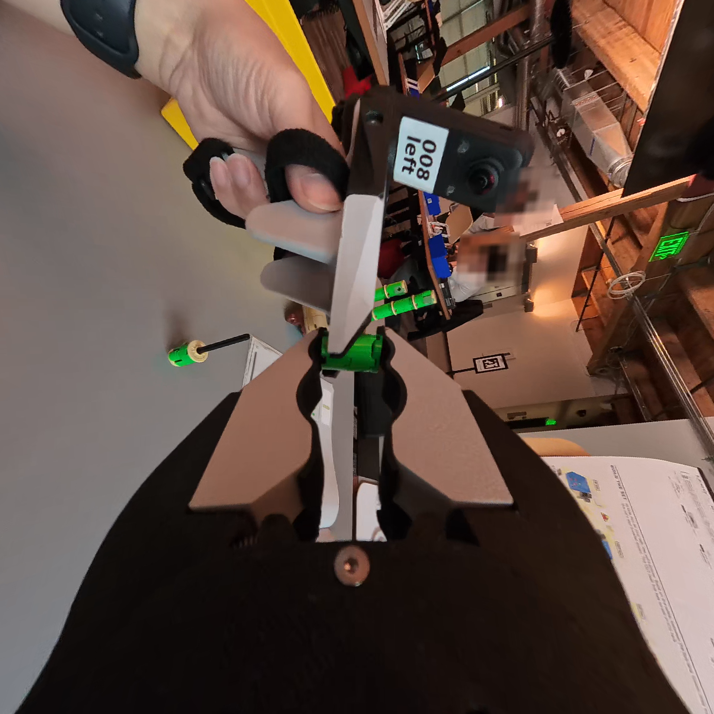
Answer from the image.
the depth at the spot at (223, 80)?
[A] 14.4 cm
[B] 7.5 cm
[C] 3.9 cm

A

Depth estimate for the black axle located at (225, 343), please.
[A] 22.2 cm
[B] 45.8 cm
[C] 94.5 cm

A

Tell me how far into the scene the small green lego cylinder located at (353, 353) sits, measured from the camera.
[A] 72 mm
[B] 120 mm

B

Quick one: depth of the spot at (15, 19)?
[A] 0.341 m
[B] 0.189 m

B

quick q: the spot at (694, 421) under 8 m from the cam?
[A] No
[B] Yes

B

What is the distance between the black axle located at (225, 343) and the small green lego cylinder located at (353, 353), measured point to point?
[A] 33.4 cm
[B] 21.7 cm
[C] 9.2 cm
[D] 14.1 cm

D

